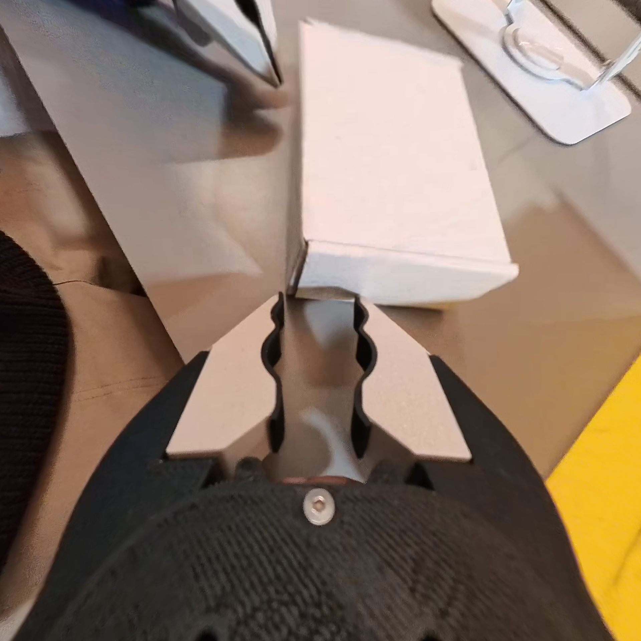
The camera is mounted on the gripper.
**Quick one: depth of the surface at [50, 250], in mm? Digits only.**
218

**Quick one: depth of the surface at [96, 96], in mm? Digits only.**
176

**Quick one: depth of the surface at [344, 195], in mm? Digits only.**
124

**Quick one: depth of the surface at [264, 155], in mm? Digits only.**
190

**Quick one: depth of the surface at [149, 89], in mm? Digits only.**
186

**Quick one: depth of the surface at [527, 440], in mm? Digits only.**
165

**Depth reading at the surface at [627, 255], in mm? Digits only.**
238

